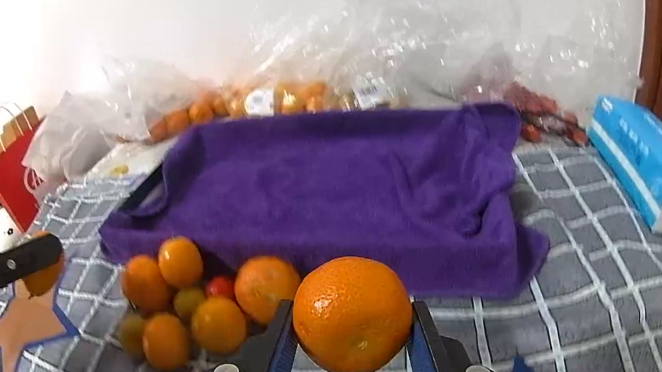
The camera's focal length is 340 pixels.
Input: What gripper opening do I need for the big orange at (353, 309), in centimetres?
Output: 3.7 cm.
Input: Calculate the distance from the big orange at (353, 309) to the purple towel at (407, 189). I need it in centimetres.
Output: 19.5 cm.
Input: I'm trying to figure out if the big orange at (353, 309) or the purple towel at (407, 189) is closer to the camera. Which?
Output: The big orange.
